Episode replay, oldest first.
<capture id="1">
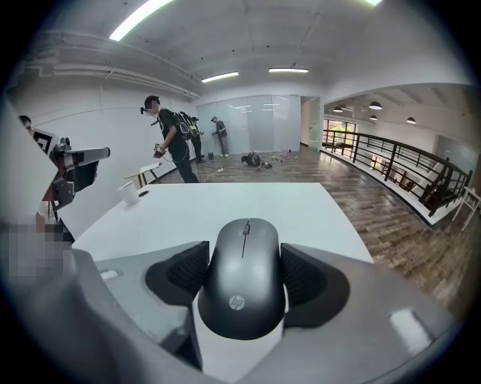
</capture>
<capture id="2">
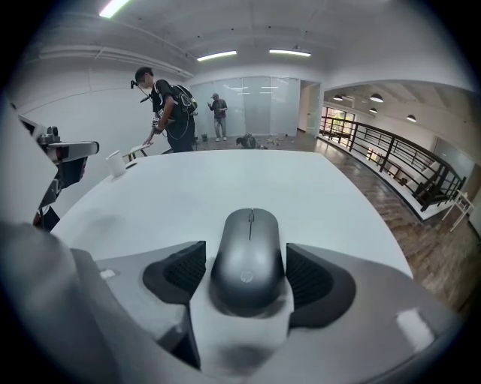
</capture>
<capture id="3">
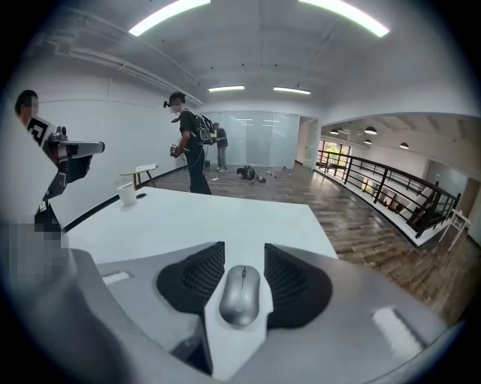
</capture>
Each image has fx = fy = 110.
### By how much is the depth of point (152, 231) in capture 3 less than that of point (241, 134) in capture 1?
4.06 meters

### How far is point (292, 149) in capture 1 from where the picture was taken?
around 4.31 meters

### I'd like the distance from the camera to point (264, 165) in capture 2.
around 0.27 meters

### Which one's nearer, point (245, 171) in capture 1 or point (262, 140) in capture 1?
point (245, 171) in capture 1

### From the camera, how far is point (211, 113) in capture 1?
around 3.97 meters

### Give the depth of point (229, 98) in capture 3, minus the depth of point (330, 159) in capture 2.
1.59 meters

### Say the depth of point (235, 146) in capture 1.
around 4.58 meters

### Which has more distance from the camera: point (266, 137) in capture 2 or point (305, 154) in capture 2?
point (266, 137) in capture 2

